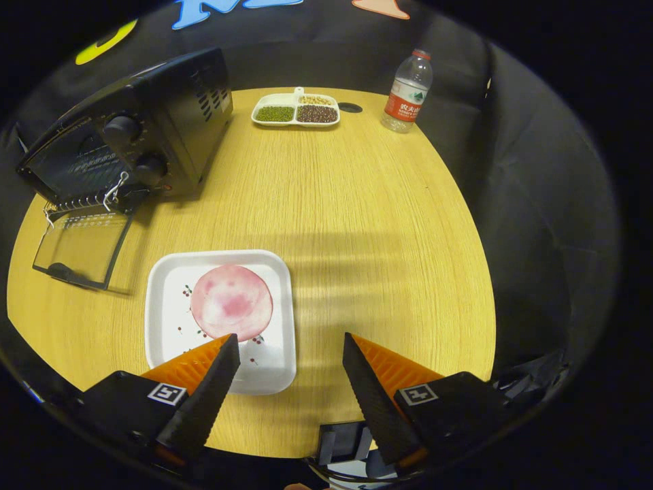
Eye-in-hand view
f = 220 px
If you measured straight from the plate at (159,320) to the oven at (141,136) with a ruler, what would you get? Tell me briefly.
Going straight from the plate at (159,320) to the oven at (141,136) covers 208 mm.

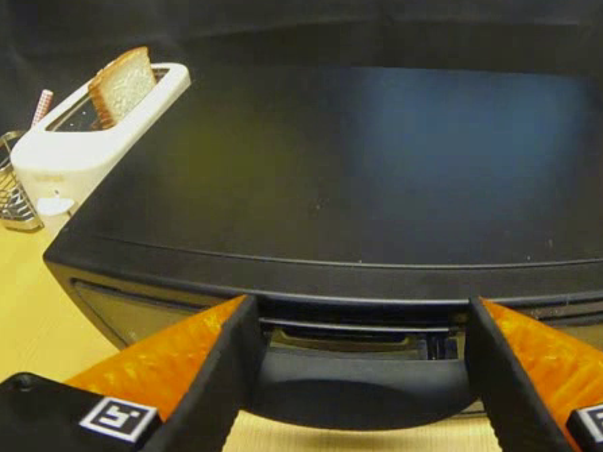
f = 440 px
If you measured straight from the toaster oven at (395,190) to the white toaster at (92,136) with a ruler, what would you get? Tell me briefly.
Going straight from the toaster oven at (395,190) to the white toaster at (92,136) covers 229 mm.

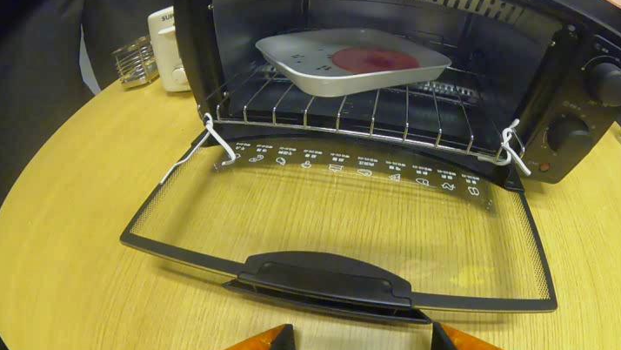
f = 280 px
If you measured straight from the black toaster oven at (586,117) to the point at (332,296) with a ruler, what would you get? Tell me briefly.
Going straight from the black toaster oven at (586,117) to the point at (332,296) covers 229 mm.

